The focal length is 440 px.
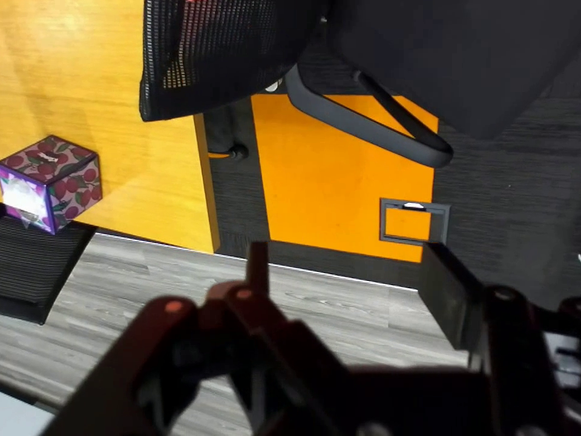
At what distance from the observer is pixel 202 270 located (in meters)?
2.034

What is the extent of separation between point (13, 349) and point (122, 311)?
1498 mm

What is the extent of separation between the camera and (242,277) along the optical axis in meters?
1.966

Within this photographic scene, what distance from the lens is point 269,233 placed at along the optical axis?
1827 millimetres

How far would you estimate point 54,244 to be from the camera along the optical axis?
3.467 ft

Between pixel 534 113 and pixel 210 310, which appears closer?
pixel 210 310

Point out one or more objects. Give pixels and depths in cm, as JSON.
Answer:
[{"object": "grey armrest", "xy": [367, 121], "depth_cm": 75.4}]

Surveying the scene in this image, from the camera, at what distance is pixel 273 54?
630 millimetres

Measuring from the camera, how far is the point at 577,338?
0.383 ft

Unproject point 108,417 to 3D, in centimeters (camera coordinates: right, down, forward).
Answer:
(-3.3, 3.6, 7.9)

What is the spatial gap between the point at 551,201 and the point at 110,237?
1.835 m

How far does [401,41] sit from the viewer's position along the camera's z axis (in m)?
0.752

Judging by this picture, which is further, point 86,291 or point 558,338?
point 86,291

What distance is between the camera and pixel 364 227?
1660mm

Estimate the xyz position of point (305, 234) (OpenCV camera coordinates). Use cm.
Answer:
(5.7, 6.6, 176.9)

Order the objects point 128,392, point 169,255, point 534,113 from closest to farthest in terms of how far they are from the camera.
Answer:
point 128,392 < point 534,113 < point 169,255

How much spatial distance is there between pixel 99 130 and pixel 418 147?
562mm

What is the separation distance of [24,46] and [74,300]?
2166 mm
